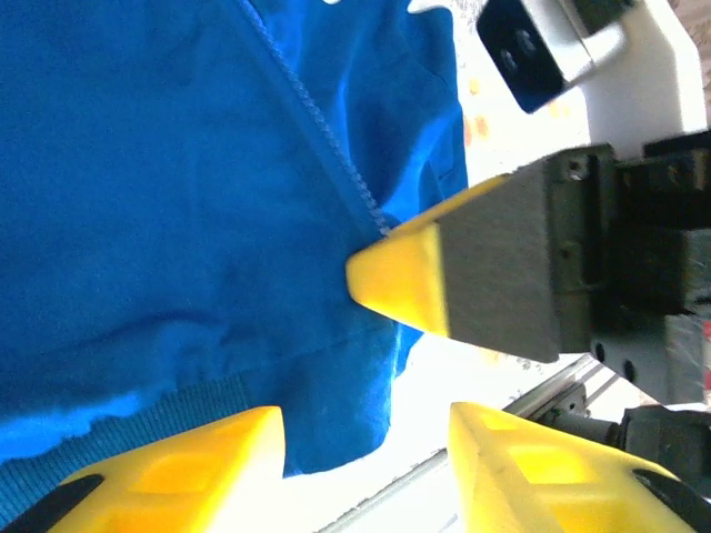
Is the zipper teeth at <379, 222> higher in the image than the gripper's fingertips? yes
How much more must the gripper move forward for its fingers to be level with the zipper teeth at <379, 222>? about 7.5 centimeters
